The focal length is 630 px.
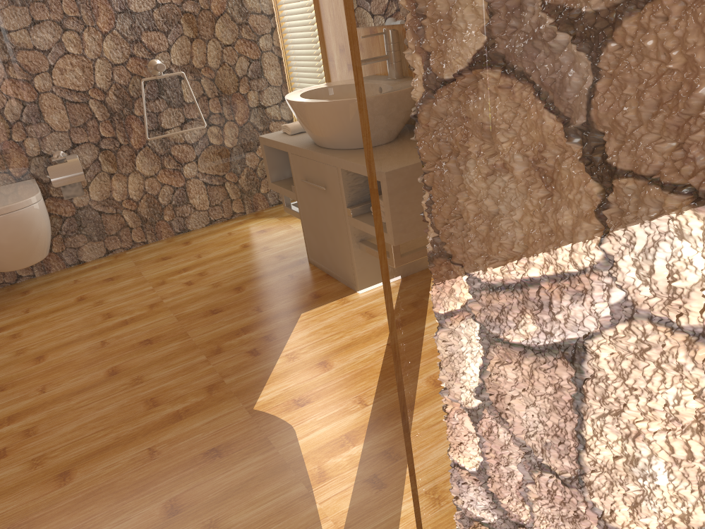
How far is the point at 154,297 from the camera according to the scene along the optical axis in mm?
2846

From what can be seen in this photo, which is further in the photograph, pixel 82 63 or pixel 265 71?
pixel 265 71

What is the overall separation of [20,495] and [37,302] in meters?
1.48

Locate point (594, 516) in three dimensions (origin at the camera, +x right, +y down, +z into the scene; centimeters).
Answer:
(18, 19, 47)

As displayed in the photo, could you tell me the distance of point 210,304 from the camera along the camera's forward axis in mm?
2689

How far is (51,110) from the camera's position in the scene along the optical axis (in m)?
3.11

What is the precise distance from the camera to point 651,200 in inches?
13.5

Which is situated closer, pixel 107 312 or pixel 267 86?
pixel 107 312

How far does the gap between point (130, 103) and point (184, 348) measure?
1582 millimetres

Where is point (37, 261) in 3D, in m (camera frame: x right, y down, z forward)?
(-1.49, -0.02, 2.97)

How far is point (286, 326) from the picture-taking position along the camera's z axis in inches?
94.4

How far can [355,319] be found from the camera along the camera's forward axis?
2368mm

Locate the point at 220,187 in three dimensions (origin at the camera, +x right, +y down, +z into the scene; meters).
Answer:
(-0.77, -0.45, 3.66)

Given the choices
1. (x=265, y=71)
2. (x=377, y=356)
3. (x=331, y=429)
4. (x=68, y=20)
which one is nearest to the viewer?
(x=331, y=429)

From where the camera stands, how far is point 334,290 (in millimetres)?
2632

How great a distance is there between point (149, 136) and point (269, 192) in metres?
0.78

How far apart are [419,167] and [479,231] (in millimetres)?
83

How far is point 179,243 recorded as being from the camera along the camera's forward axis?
349cm

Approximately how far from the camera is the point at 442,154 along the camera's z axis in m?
0.50

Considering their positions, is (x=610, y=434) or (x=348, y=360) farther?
(x=348, y=360)

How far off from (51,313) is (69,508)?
142cm

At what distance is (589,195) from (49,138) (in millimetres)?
3279

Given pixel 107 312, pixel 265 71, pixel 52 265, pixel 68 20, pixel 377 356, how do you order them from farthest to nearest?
pixel 265 71 > pixel 52 265 > pixel 68 20 > pixel 107 312 > pixel 377 356
